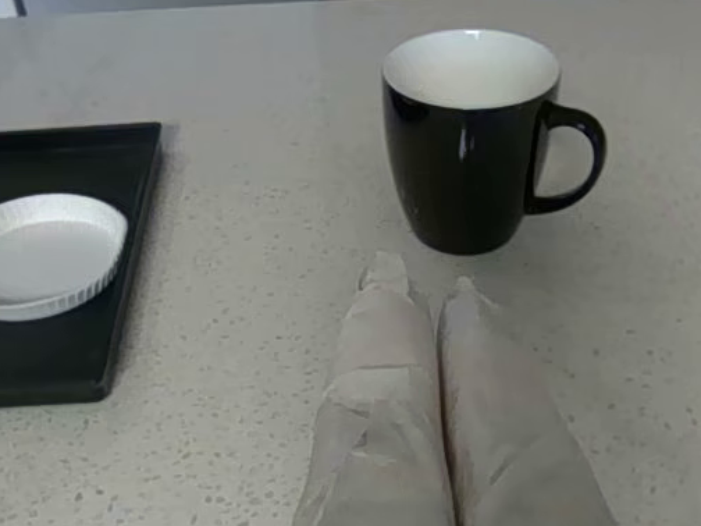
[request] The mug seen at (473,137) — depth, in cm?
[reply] Approximately 42.7 cm
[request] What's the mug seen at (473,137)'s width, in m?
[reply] Approximately 0.095 m
